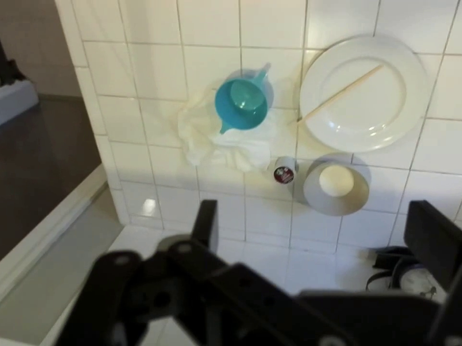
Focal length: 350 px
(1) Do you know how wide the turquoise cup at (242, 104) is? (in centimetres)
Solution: roughly 9.9 centimetres
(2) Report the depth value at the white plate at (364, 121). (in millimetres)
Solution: roughly 646 millimetres
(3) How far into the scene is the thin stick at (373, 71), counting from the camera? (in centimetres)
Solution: roughly 59.3 centimetres
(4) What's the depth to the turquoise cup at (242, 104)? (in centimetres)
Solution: roughly 68.0 centimetres
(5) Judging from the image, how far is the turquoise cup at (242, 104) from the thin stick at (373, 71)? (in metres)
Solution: roughly 0.240 metres
